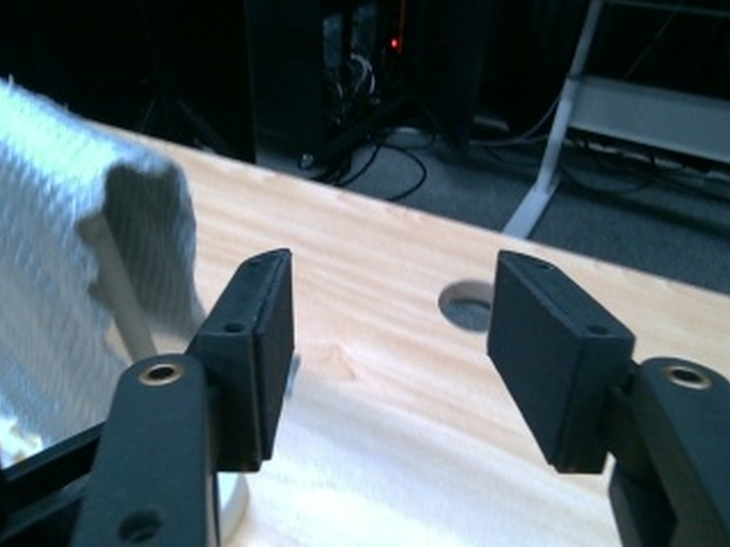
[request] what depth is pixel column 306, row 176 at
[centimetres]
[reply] roughly 164.8 centimetres
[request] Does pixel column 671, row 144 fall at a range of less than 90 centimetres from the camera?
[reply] no
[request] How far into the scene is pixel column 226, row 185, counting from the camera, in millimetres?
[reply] roughly 443 millimetres
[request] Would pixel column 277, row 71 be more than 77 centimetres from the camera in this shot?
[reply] yes
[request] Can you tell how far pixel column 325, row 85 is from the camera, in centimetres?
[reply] roughly 151.1 centimetres
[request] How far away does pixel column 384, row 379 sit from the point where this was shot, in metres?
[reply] roughly 0.283 metres
